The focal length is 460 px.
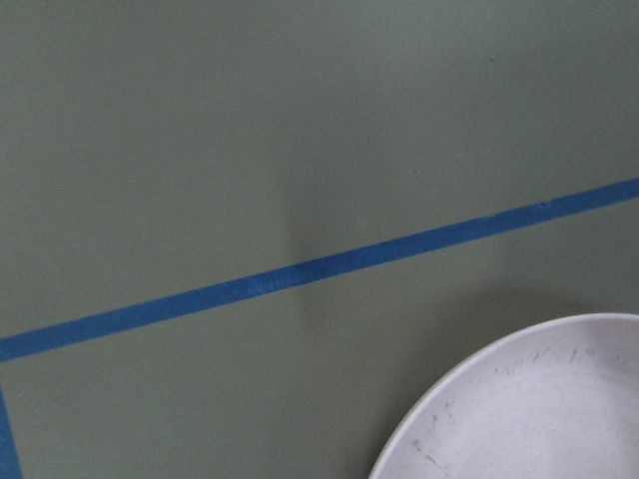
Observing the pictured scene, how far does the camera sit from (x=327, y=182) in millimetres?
215

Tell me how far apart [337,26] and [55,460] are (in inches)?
9.07

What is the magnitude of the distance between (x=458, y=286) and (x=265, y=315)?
9.2 centimetres

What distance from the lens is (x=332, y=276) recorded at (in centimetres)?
21.4

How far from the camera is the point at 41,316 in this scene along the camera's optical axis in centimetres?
19.8

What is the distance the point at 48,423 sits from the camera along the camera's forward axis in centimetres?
19.7

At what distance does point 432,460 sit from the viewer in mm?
205

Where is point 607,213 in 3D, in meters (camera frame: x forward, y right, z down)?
(0.231, 0.143, -0.015)

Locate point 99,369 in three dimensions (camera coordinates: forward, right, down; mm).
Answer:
(200, -95, 55)

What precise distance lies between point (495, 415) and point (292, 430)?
9.3 centimetres

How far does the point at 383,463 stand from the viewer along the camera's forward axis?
191 millimetres

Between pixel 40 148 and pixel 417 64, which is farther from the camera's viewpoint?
pixel 417 64

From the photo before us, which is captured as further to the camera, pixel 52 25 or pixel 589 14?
pixel 589 14

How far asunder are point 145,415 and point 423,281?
0.138 metres

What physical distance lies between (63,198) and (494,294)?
0.201 metres

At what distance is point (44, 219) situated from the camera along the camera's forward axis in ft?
0.656

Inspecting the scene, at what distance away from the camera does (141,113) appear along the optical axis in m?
0.206

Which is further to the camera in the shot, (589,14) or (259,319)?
(589,14)

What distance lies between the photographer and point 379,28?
221 millimetres

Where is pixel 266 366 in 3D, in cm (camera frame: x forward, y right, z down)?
(20.9, -2.4, 5.6)
